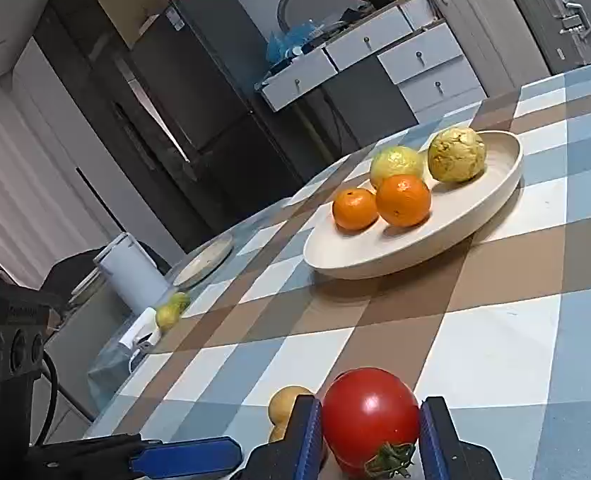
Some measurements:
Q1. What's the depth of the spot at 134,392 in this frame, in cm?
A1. 44 cm

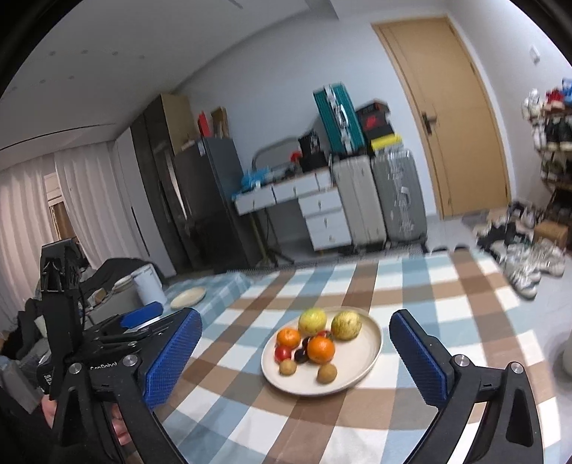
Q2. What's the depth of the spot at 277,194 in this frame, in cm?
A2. 201 cm

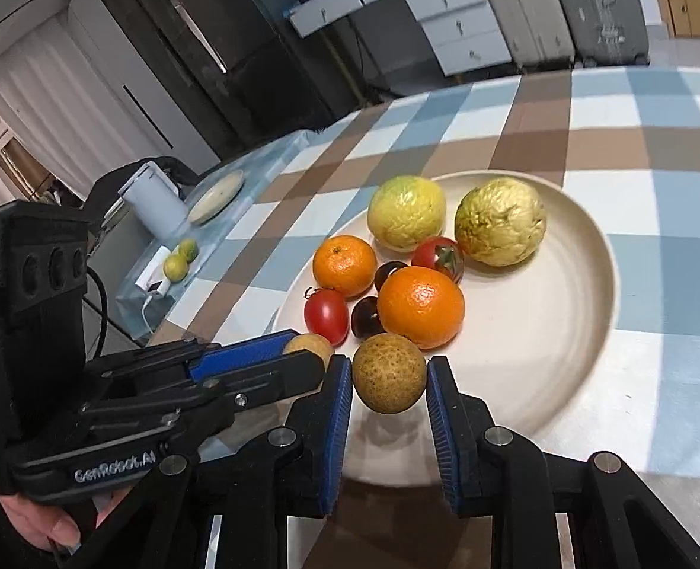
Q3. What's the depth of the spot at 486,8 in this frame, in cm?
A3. 115 cm

